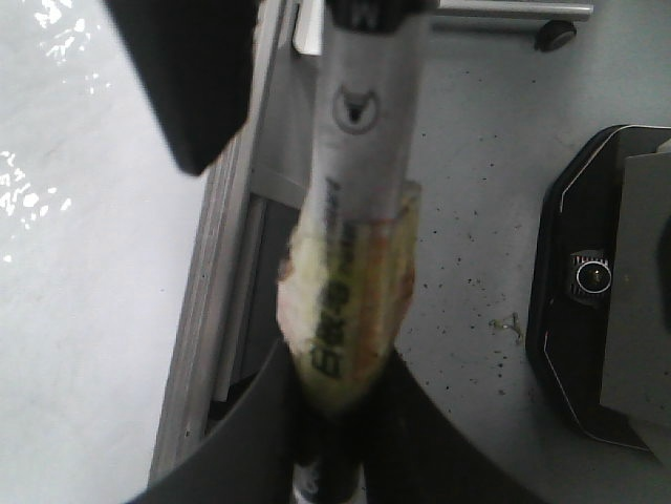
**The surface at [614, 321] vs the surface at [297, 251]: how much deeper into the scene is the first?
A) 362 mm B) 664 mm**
B

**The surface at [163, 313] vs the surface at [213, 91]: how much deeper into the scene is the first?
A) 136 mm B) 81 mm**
A

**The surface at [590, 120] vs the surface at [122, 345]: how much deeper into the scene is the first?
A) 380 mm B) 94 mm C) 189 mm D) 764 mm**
D

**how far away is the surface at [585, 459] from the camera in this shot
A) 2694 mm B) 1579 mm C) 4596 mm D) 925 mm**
D

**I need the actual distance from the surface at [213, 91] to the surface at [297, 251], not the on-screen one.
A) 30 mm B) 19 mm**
A

